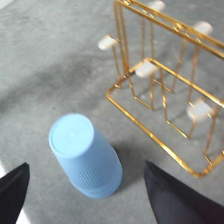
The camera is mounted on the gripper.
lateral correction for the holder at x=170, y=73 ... Right.
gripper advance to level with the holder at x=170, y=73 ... 0.34 metres.
